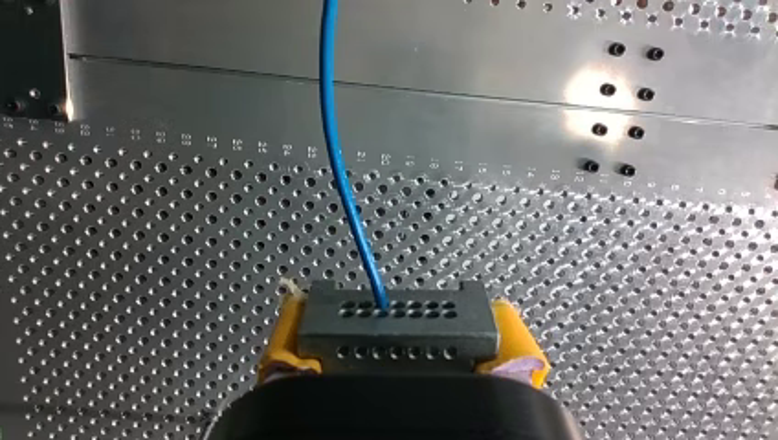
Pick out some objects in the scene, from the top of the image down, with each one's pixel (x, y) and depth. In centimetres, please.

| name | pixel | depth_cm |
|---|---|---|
| black screw | [615, 48] | 41.7 |
| black metal plate | [32, 48] | 41.4 |
| black screw | [644, 94] | 42.8 |
| black screw | [13, 105] | 42.6 |

